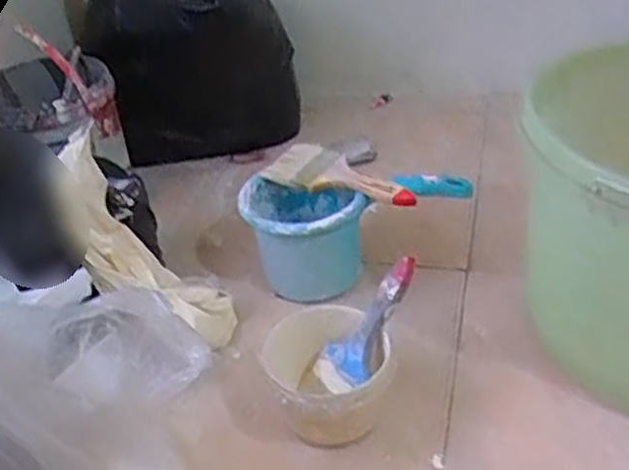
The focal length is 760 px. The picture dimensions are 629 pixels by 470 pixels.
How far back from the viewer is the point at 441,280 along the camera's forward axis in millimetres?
899

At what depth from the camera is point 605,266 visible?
60.5cm

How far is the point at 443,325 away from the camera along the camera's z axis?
84.2cm

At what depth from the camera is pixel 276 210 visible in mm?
924

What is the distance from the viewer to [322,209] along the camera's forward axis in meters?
0.949

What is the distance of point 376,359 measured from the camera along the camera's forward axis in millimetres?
719

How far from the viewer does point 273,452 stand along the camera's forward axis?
70.6 cm

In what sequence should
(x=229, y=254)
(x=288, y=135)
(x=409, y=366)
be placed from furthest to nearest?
1. (x=288, y=135)
2. (x=229, y=254)
3. (x=409, y=366)

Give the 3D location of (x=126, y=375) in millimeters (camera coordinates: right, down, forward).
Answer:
(-157, 117, 628)

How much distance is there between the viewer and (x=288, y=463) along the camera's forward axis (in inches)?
27.25

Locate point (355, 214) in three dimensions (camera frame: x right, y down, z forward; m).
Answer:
(0.045, -0.023, 0.832)

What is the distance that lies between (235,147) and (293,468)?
2.111 feet

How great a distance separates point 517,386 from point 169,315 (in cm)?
37.0

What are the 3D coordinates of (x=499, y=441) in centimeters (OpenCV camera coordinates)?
(17.3, 19.3, 70.8)

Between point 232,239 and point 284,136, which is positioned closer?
point 232,239

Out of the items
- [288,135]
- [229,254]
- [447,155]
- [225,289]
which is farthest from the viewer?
[288,135]

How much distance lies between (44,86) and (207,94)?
238 mm

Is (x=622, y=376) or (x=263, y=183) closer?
(x=622, y=376)

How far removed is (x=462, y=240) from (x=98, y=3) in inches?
25.71

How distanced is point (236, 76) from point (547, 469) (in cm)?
73.3

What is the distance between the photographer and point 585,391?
2.367ft

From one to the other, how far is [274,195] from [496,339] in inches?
12.25

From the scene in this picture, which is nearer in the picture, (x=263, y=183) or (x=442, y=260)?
(x=263, y=183)
